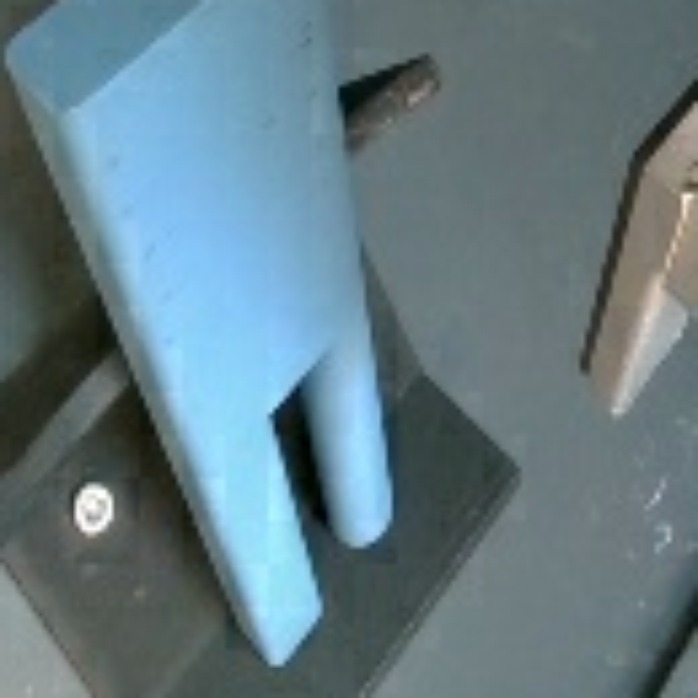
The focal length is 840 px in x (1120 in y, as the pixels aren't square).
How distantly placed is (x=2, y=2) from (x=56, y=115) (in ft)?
0.37

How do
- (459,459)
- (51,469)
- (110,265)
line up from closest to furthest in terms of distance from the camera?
(110,265) < (51,469) < (459,459)

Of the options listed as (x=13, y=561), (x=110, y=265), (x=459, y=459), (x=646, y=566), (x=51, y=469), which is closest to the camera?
(x=110, y=265)

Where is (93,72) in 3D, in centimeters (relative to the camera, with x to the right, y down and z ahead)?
(-3.6, -2.9, 11.8)

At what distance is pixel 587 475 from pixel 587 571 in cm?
2.8

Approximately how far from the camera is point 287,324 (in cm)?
17.1

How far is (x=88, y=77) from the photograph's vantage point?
0.12 metres

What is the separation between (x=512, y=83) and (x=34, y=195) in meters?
0.16

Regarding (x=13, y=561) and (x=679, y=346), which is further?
(x=679, y=346)

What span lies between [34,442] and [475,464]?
13.7cm

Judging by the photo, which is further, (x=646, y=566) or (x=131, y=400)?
(x=646, y=566)

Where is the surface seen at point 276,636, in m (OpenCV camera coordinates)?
(-0.019, 0.056, 0.223)

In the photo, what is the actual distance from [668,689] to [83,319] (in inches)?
9.90

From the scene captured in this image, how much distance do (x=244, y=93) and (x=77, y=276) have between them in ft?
0.34

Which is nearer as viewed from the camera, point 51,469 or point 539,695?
point 51,469

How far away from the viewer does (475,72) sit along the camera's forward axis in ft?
0.93

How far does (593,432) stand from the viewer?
0.32 m

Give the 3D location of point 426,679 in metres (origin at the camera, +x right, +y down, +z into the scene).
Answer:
(0.027, 0.084, 0.286)

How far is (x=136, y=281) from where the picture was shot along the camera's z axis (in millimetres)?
137

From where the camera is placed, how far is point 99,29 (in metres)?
0.12

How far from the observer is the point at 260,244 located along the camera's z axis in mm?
155

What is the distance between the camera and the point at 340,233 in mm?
172

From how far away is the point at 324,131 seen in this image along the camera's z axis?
154 millimetres
